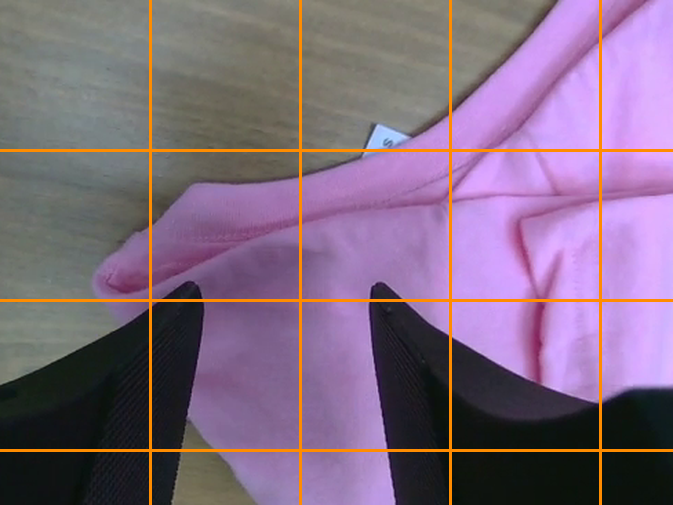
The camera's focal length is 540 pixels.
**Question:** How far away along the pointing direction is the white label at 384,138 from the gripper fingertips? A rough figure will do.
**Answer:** 5 centimeters

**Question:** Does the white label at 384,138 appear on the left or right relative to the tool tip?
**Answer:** Right

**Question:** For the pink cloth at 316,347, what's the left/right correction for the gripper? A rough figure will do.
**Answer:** 1 centimeter to the right

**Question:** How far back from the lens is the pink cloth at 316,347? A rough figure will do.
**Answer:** 18 centimeters

